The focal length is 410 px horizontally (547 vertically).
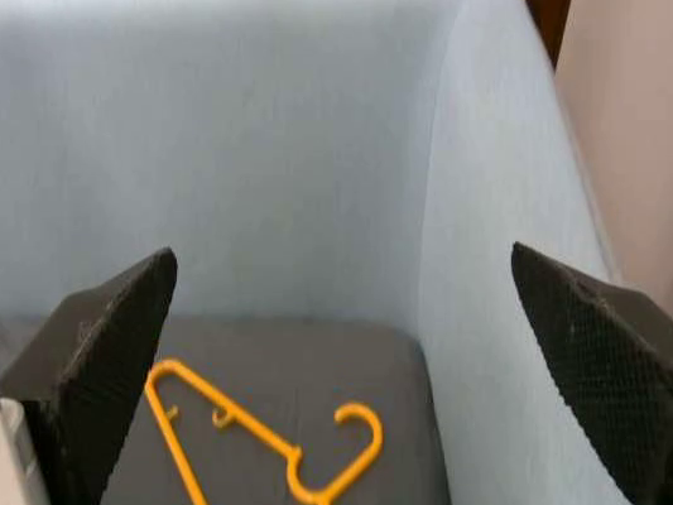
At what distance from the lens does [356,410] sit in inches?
18.99

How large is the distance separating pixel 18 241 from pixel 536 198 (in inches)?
28.39

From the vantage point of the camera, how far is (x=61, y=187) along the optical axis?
1.895ft

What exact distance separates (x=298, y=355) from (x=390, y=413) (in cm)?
14.6

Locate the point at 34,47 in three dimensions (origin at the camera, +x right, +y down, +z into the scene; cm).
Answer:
(-39.7, -20.3, 51.0)

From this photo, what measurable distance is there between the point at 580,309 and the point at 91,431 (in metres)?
0.107

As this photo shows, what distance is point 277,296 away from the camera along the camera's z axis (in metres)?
0.636

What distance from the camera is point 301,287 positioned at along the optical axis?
2.069 ft

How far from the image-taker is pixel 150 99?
530mm

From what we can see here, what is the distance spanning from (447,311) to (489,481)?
0.520ft

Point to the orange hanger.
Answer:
(293,471)

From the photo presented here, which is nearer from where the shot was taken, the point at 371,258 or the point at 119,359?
the point at 119,359

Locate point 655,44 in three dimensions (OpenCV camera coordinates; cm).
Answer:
(49.5, -24.2, 67.0)

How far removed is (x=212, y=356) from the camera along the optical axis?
559mm

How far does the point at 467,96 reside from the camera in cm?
43.3

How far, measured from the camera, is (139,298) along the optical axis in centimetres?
9.7

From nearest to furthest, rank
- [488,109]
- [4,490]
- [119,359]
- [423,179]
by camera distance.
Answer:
[4,490] < [119,359] < [488,109] < [423,179]

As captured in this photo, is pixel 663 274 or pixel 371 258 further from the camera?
pixel 663 274
